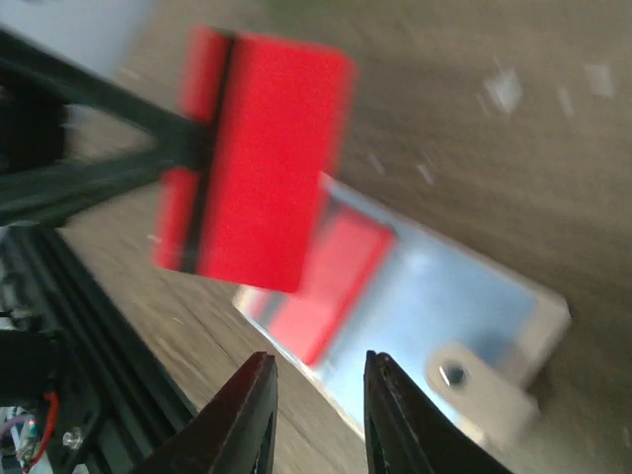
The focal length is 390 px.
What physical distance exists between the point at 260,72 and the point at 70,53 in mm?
541

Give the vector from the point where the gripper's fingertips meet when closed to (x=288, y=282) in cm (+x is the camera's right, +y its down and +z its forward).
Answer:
(-1.0, -1.9, 3.3)

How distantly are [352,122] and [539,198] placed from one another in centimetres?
12.6

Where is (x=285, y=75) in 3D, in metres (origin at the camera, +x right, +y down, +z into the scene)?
(-0.009, -0.054, 0.129)

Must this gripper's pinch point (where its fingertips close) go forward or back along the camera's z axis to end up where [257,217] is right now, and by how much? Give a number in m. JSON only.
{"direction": "forward", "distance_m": 0.034}

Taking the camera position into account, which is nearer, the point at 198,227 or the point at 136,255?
the point at 198,227

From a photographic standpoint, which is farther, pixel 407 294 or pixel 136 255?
pixel 136 255

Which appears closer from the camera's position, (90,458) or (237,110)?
(237,110)

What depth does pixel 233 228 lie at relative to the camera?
0.129 m

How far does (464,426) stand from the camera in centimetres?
16.7

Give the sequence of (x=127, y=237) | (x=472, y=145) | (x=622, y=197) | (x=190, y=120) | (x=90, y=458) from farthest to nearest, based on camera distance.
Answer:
(x=127, y=237) → (x=90, y=458) → (x=472, y=145) → (x=622, y=197) → (x=190, y=120)

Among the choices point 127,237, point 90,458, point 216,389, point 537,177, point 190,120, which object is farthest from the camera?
point 127,237

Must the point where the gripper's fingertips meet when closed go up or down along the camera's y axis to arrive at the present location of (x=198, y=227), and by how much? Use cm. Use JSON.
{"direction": "up", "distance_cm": 3.8}

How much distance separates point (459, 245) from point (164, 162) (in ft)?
0.472

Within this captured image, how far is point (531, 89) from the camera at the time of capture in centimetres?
19.9

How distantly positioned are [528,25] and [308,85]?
160mm

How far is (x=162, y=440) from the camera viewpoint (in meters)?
0.266

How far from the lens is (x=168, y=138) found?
0.415 ft

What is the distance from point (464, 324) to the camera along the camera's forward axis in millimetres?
177

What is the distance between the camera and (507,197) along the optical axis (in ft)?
0.621

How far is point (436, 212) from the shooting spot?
0.207 m

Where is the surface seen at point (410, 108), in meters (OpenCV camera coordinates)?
(0.059, -0.079, 0.236)

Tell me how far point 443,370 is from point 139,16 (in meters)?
0.638

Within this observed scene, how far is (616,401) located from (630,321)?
0.102ft

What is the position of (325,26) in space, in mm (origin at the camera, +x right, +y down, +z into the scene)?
(9, -167, 304)

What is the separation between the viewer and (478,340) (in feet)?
0.565

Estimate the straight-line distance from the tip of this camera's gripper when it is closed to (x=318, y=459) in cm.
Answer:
13.4
